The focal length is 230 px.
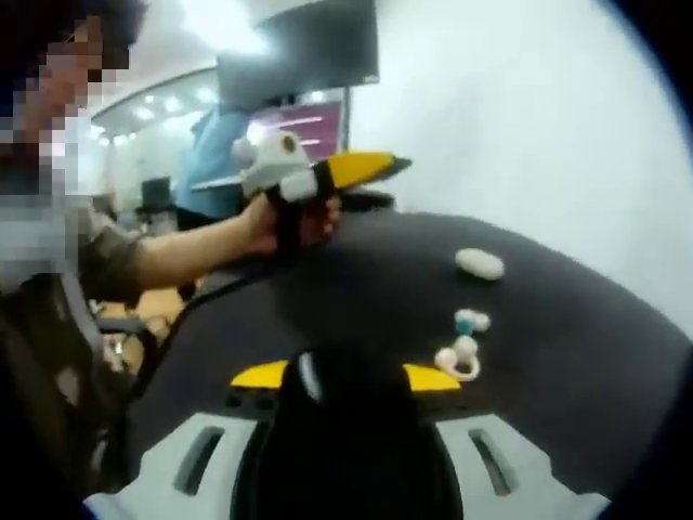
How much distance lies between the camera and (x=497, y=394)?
92 mm

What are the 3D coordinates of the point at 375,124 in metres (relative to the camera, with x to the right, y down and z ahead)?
(0.202, -0.986, 1.439)

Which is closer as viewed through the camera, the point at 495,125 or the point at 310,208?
the point at 310,208

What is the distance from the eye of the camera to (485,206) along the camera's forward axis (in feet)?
2.150

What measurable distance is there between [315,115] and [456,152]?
540 millimetres

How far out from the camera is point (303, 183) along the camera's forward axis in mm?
194

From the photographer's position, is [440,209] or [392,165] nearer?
[392,165]

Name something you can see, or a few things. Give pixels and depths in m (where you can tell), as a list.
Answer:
- white oval case [480,262]: 0.231 m
- dark table [563,358]
- white-and-teal earphone [471,321]: 0.145 m
- white ringed earphone [458,359]: 0.115 m

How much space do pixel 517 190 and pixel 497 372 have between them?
62.7 centimetres

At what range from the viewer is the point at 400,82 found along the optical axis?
3.290 feet

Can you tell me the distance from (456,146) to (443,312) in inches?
32.21

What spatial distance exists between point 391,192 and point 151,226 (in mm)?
2533

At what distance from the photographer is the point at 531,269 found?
0.268m

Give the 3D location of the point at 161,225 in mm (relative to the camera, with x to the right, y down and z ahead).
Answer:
(-2125, -397, 1976)

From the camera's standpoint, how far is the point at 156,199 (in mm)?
1694

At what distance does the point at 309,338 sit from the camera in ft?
0.483

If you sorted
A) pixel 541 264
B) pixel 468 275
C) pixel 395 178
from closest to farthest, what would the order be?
pixel 468 275
pixel 541 264
pixel 395 178

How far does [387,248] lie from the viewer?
1.105ft
